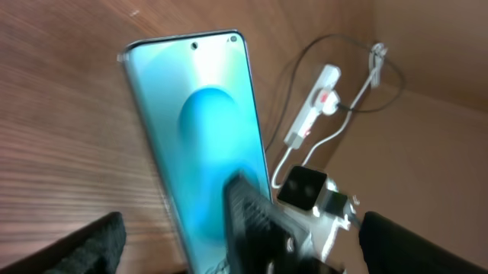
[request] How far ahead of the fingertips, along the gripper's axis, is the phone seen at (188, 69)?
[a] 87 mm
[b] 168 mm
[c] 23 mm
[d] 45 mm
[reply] [d]
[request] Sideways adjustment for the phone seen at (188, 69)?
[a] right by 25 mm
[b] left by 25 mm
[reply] [b]
